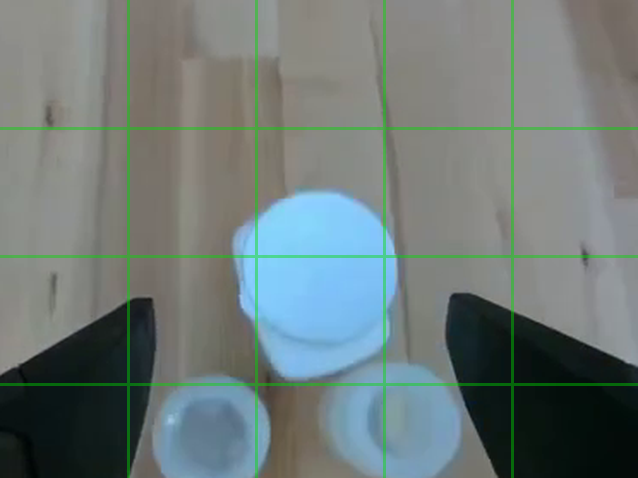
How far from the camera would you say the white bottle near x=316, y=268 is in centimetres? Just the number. 13.8
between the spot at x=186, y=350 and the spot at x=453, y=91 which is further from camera spot at x=453, y=91
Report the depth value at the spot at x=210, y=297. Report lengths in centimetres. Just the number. 21.5
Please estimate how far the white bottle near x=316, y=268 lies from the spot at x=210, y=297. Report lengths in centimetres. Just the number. 8.9
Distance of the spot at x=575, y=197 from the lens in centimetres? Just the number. 24.7
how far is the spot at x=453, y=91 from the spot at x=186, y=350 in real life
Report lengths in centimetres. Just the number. 16.2
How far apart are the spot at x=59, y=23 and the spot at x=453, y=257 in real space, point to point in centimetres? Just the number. 20.5
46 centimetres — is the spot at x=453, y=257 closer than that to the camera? yes
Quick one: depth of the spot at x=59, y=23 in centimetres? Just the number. 24.2
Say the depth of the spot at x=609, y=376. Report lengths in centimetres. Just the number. 7.6
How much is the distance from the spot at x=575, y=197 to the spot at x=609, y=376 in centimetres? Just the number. 18.8
